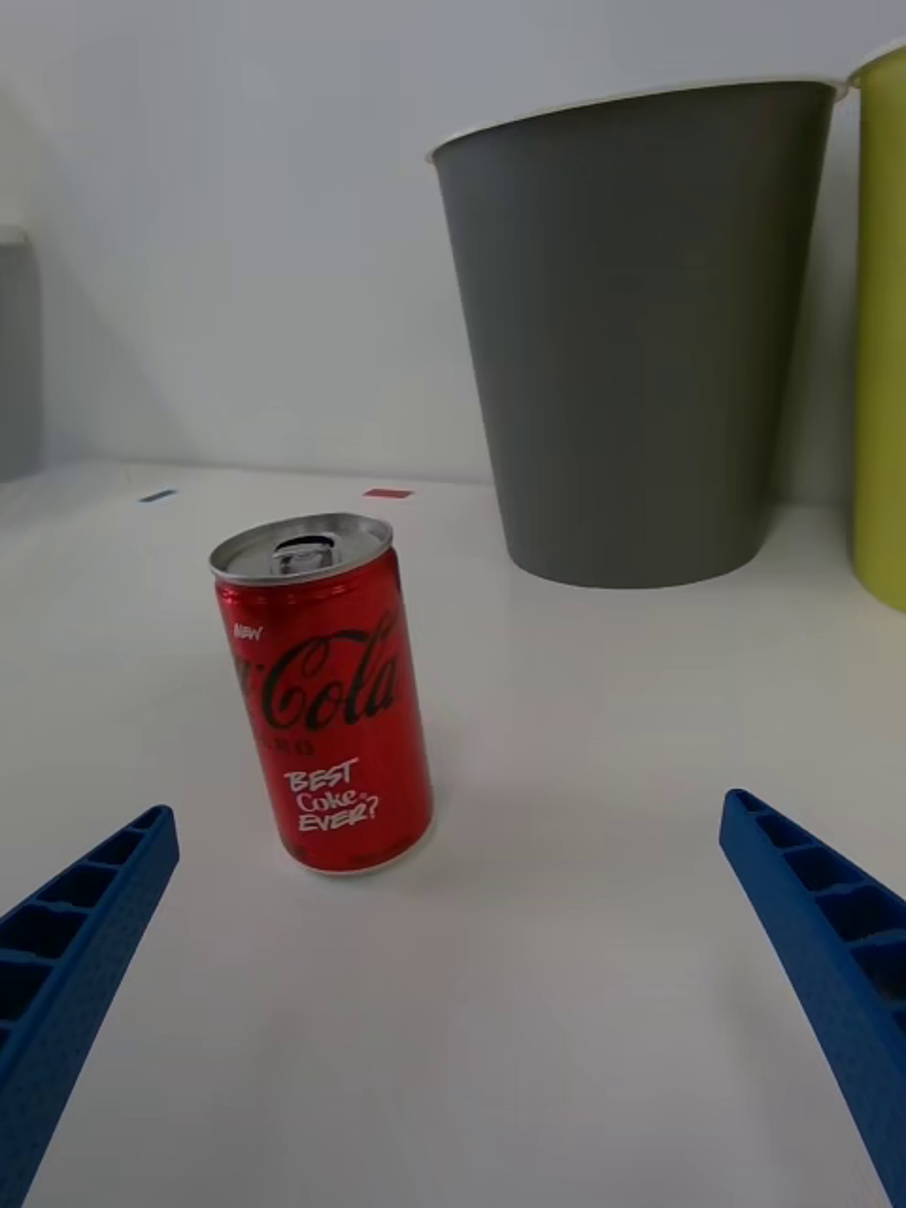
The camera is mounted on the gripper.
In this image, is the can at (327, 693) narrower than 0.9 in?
No.
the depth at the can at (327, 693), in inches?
7.9 in.
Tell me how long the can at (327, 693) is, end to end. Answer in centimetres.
10.8 cm.
